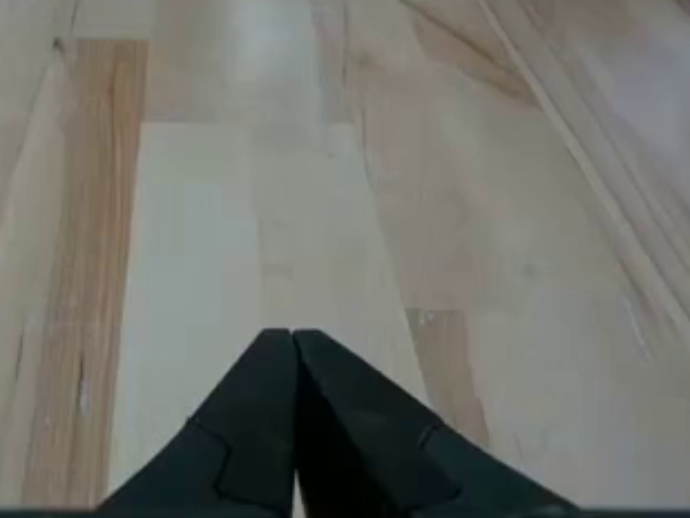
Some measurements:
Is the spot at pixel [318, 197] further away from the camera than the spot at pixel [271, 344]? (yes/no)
yes
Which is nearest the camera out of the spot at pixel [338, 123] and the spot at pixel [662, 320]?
spot at pixel [662, 320]
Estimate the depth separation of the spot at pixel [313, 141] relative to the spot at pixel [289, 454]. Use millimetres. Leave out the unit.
246
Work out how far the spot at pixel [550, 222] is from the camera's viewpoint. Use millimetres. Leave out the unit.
300
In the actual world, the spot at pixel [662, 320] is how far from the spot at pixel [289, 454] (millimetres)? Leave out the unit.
232
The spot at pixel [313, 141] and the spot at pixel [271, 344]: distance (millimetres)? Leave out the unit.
225
